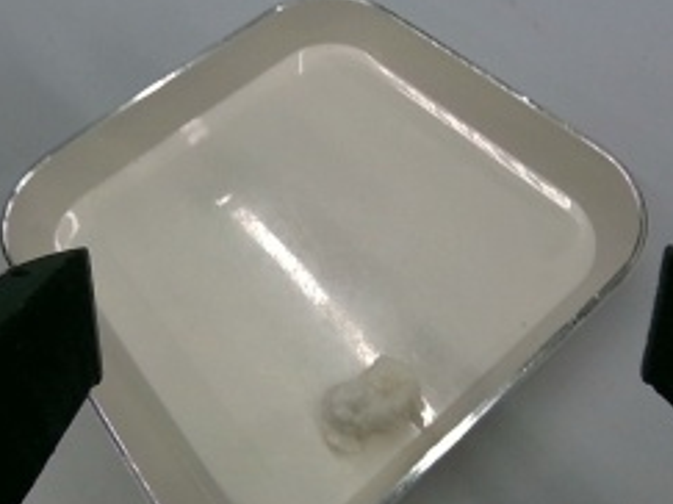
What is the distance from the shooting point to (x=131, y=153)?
0.685ft

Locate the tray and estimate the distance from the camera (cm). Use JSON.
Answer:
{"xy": [613, 195], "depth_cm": 16.8}

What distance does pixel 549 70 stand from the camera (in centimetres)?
21.2

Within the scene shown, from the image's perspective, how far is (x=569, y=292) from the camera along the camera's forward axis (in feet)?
0.548

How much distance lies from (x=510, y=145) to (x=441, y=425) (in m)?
0.092

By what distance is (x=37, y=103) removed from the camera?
23.5 cm

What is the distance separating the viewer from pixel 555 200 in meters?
0.182

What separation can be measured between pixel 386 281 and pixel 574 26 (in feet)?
0.413

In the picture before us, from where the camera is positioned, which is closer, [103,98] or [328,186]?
[328,186]

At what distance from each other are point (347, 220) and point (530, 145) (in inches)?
2.38

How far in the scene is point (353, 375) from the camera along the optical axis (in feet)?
0.532

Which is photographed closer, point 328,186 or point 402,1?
point 328,186

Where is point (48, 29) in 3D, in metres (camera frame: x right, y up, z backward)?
(-0.128, 0.099, -0.259)

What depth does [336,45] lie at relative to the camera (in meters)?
0.226

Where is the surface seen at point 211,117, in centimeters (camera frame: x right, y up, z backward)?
(-4.6, 4.9, -21.7)

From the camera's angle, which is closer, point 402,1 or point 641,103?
point 641,103

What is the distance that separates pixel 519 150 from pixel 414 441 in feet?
0.311

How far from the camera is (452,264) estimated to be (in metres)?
0.175
